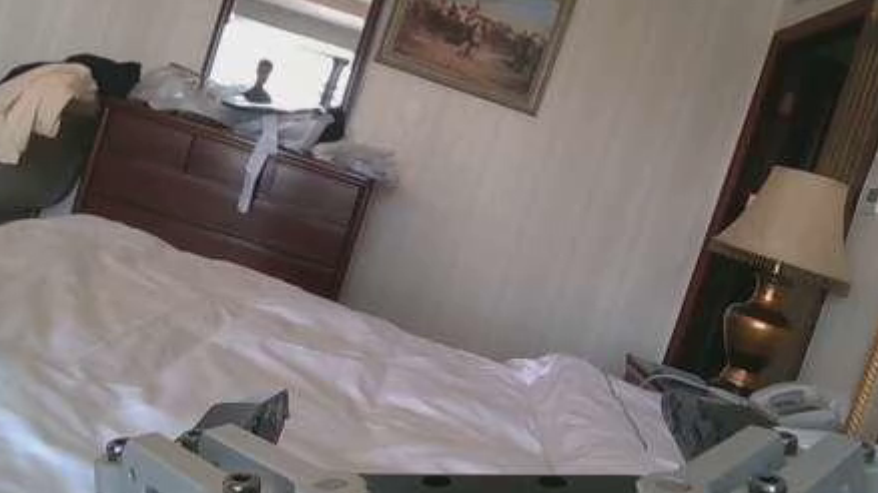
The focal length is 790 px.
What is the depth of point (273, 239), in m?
3.29
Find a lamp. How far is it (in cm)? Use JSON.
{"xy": [788, 231], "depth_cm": 236.7}
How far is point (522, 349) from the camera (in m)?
3.85
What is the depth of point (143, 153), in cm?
325.2
